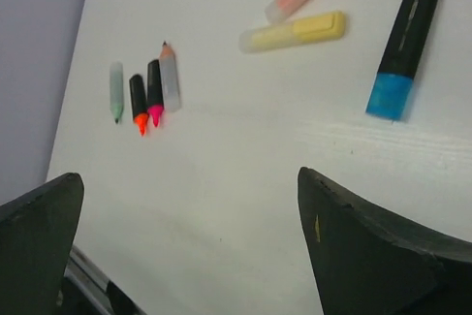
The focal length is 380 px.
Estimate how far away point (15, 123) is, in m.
0.74
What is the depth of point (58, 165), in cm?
75.2
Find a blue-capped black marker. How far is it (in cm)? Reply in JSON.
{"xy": [412, 23], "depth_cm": 28.1}
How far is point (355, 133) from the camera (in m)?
0.32
